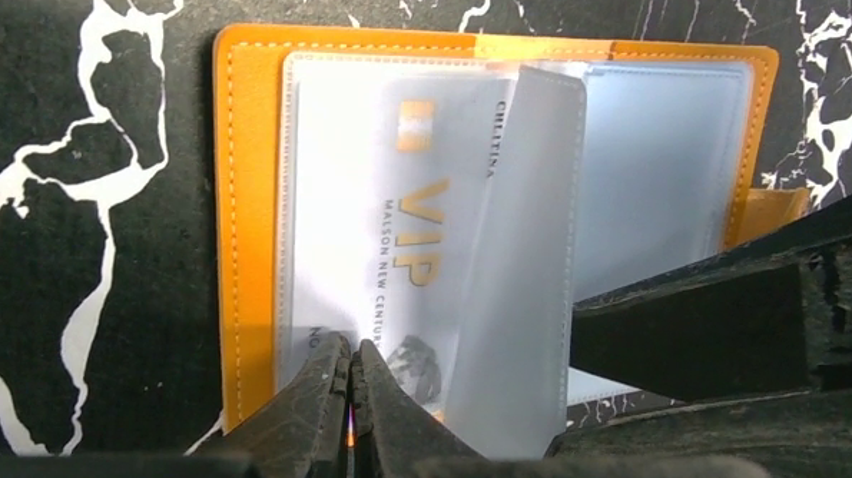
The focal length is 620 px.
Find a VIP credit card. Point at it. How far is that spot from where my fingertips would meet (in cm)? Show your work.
Where the fingertips would meet: pixel (348, 347), depth ~ 14.9 cm
VIP credit card: pixel (393, 120), depth ~ 13.7 cm
Ahead = object depth - fingertip depth = 13.7 - 14.9 = -1.2 cm
Right of the fingertips ~ 1.0 cm
Down from the fingertips ~ -5.1 cm
Total distance = sqrt(ahead**2 + right**2 + down**2) = sqrt((-1.2)**2 + 1.0**2 + (-5.1)**2) = 5.3 cm
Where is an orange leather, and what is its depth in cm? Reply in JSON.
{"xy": [254, 46], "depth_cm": 12.3}
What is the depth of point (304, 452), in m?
0.078
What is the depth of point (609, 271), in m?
0.178
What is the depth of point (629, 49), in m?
0.159
